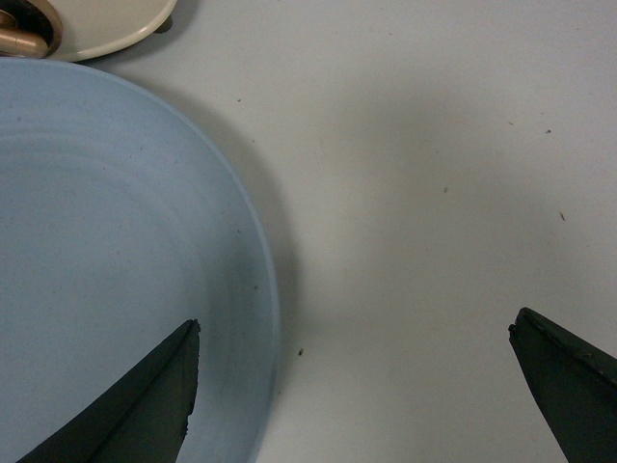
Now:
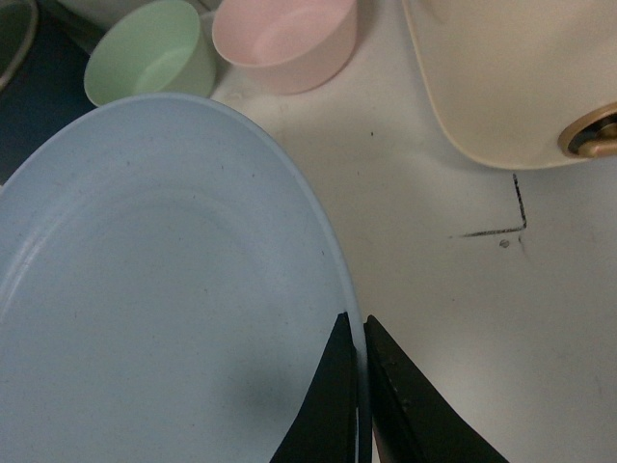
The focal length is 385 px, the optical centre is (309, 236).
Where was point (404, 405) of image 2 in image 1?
on the gripper
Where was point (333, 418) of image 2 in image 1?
on the gripper
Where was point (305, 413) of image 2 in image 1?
on the gripper
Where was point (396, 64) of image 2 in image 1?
out of view
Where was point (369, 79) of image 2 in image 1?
out of view
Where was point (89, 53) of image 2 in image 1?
out of view
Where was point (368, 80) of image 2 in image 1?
out of view
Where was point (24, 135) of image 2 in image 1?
out of view
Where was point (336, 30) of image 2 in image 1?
out of view
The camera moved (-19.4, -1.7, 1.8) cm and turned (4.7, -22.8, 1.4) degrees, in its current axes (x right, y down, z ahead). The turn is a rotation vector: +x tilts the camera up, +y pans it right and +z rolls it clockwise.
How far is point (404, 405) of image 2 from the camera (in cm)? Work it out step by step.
In image 1: it moves with the camera, so can't triangulate
Estimated depth ≈ 6.8 cm
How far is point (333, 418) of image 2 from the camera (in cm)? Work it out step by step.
In image 1: it moves with the camera, so can't triangulate
Estimated depth ≈ 6.7 cm
